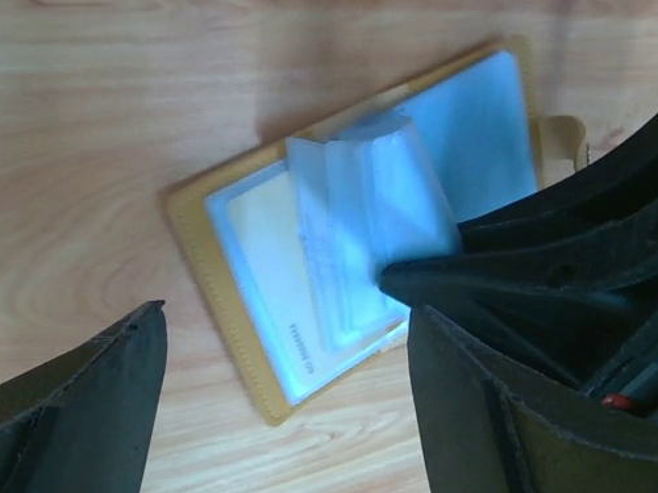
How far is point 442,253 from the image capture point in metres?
0.204

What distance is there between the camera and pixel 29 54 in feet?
0.512

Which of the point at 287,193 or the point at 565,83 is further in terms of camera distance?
the point at 565,83

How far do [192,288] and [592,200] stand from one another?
0.435ft

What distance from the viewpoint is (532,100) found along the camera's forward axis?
25.5cm

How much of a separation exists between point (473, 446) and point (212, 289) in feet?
0.409

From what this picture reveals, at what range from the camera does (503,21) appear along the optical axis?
23.6 centimetres

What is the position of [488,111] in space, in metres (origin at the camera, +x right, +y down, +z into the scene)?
(0.063, -0.054, 0.231)

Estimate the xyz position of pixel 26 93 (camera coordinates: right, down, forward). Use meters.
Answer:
(-0.088, -0.044, 0.158)

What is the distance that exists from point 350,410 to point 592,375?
11.5 cm

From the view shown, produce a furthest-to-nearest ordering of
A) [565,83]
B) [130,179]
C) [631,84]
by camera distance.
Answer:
[631,84], [565,83], [130,179]

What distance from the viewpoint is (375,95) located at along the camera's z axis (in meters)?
0.215

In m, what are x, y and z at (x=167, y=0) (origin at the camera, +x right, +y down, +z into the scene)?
(-0.050, -0.075, 0.171)

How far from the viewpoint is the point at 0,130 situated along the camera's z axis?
0.158 m

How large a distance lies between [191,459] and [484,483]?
0.514 ft

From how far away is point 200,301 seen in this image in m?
0.203

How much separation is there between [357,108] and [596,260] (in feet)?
0.331

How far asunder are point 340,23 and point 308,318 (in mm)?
110

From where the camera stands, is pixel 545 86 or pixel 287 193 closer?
pixel 287 193

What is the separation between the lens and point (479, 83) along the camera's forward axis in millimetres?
226

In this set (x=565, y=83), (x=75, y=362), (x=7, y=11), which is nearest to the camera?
(x=75, y=362)

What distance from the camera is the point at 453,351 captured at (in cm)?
11.0

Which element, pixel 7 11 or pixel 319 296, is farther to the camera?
pixel 319 296
